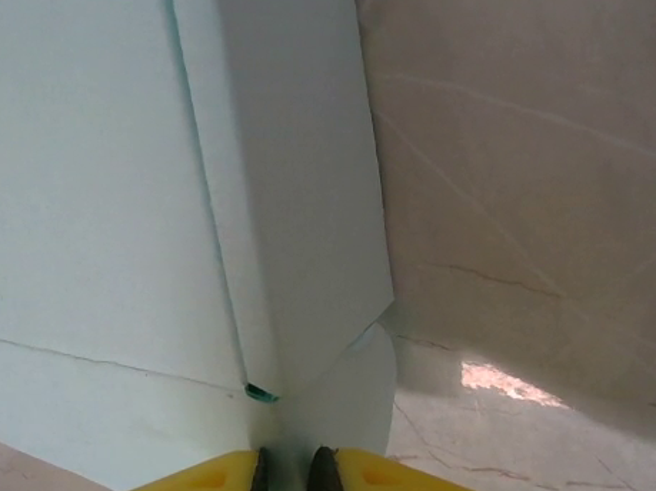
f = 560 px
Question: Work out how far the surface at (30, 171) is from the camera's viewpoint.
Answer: around 3.7 in

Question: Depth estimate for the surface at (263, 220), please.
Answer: around 3.0 in

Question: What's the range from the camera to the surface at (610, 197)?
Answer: around 3.5 in

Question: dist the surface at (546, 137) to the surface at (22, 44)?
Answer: around 3.3 in

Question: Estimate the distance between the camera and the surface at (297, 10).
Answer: around 3.2 in

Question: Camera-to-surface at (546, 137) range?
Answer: around 3.6 in

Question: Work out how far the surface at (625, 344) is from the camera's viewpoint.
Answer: around 3.7 in

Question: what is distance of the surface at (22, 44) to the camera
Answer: around 3.3 in

